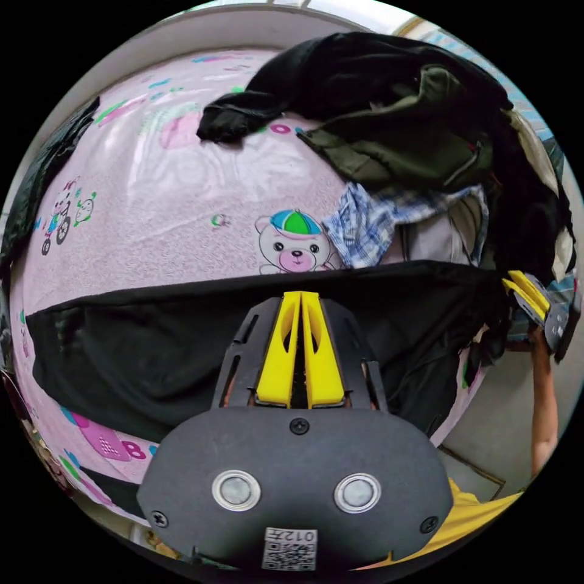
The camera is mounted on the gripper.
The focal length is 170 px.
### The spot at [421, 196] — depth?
27.2 centimetres

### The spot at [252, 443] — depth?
4.1 centimetres

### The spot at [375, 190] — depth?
30.1 centimetres

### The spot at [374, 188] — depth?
29.9 centimetres

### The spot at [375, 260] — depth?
25.8 centimetres

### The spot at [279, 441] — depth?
4.2 centimetres

